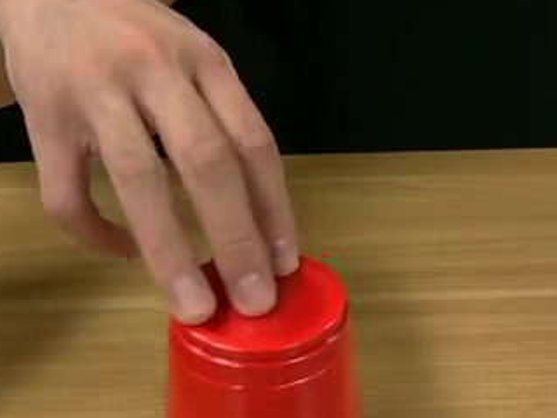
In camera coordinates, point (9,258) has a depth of 48.8 cm.
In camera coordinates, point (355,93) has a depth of 81.8 cm.
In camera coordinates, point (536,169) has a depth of 59.5 cm.
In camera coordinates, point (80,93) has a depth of 24.6 cm.
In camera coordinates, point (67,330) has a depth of 41.2 cm.
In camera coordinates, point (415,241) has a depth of 49.4 cm.
